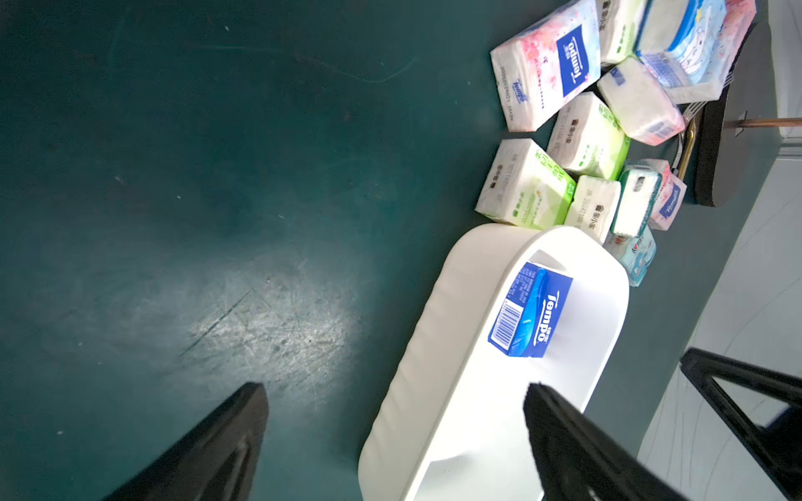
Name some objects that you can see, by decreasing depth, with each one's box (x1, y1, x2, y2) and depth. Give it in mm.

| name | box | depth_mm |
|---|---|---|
| pink tissue pack | [639, 159, 687, 230] | 291 |
| blue tissue pack | [603, 227, 657, 287] | 287 |
| blue tissue pack | [488, 263, 573, 358] | 216 |
| green and white tissue pack | [564, 175, 621, 244] | 209 |
| green and white tissue pack | [547, 92, 631, 179] | 209 |
| blue tissue pack | [636, 0, 727, 89] | 206 |
| green and white tissue pack | [597, 0, 647, 66] | 196 |
| green and white tissue pack | [475, 138, 576, 229] | 187 |
| white plastic basket | [358, 224, 629, 501] | 173 |
| pink tissue pack | [490, 0, 601, 132] | 172 |

